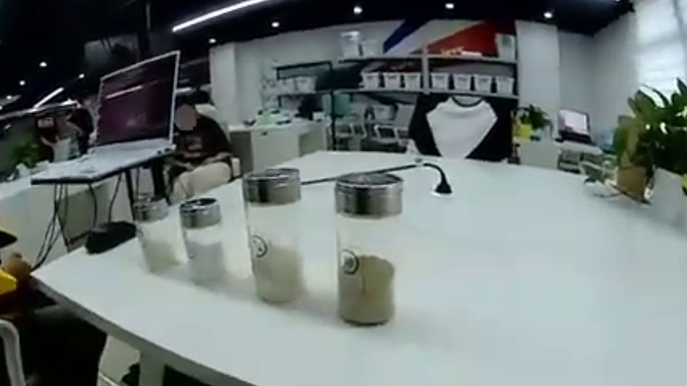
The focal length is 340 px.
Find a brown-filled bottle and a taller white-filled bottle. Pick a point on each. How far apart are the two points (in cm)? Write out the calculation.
Brown-filled bottle: at (367, 246), depth ~ 25.8 cm
Taller white-filled bottle: at (274, 234), depth ~ 30.0 cm
Gap across the image ~ 7.6 cm
Depth gap = 30.0 - 25.8 = 4.2 cm
Distance = sqrt(gap across the image**2 + depth gap**2) = sqrt(7.6**2 + 4.2**2) = 8.7 cm
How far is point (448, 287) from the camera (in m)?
0.328
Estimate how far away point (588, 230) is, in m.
0.438
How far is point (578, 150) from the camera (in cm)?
223.1
